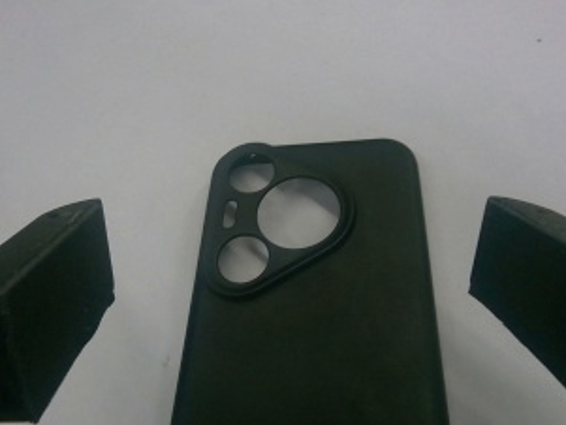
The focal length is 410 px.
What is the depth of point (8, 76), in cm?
24.5
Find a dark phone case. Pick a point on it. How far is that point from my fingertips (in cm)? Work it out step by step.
Where the fingertips would meet: at (295, 249), depth ≈ 11.2 cm
Dark phone case: at (311, 373), depth ≈ 11.6 cm
Ahead = object depth − fingertip depth = 11.6 − 11.2 = 0.4 cm
Right of the fingertips ≈ 0.5 cm
Down from the fingertips ≈ 3.6 cm
Distance = √(ahead² + right² + down²) = √(0.4² + 0.5² + 3.6²) = 3.7 cm
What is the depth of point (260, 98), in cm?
19.1
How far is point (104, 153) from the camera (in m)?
0.19
